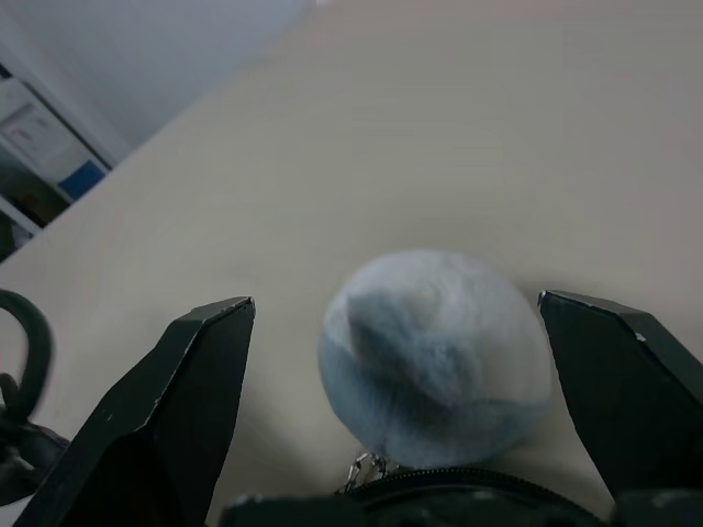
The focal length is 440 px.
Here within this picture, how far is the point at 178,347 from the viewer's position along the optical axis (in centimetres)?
7.1

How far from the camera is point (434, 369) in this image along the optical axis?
105mm

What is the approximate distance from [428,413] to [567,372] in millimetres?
34

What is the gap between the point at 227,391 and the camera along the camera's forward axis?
85 millimetres

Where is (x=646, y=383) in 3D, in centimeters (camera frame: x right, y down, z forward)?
(4.8, 1.9, 6.8)

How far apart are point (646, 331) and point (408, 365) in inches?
2.00

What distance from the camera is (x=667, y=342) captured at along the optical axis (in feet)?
0.232

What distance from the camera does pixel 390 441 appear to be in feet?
0.368

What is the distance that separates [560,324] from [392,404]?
0.044 meters

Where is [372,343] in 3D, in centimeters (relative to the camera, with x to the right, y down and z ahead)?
(0.7, 2.0, 11.0)

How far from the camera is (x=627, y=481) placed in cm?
7.3

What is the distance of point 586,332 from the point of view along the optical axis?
8.5 centimetres

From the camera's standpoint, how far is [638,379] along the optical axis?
0.230 ft

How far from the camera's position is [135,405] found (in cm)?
6.1

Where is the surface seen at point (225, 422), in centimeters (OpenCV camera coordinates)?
(-2.3, 3.0, 8.2)
